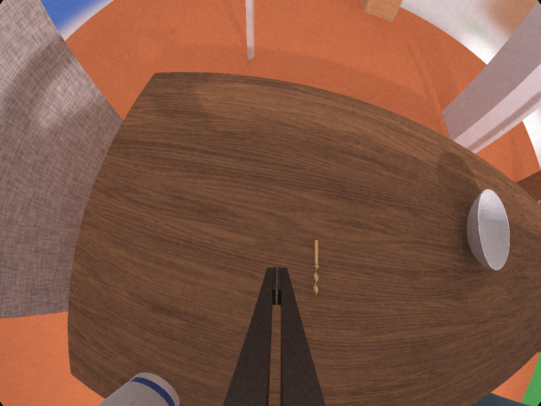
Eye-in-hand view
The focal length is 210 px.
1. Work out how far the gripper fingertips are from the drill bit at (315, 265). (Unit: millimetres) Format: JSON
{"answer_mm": 79}
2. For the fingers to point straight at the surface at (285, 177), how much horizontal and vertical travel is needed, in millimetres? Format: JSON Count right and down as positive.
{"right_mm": 8, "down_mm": -49}
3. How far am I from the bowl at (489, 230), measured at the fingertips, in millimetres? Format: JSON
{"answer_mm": 374}
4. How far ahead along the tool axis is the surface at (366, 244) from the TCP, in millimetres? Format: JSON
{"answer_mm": 79}
